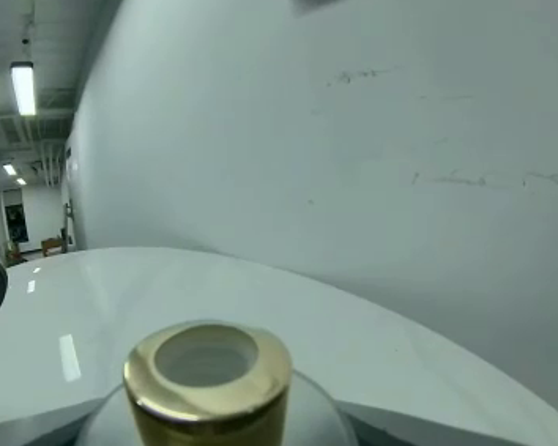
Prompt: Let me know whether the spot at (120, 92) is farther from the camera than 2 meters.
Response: No.

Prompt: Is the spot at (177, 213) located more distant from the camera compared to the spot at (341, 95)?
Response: Yes.

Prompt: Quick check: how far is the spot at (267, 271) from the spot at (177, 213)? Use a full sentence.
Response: As the crow flies, the spot at (267, 271) to the spot at (177, 213) is 0.406 meters.

